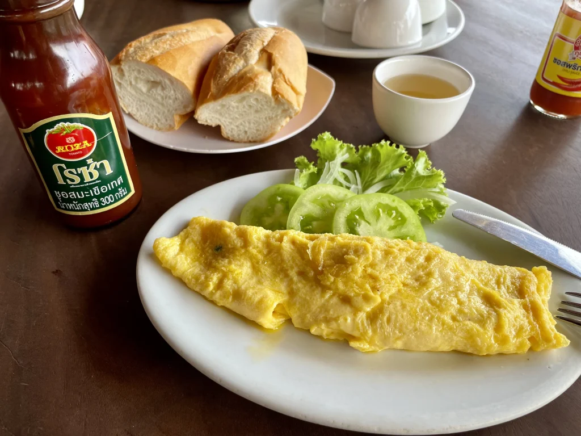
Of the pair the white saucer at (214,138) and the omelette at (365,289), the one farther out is the white saucer.
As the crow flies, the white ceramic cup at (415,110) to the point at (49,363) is 0.278 m.
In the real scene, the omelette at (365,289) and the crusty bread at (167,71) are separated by 0.219 m, point to point.
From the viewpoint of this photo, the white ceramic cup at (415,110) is 0.437 m away.
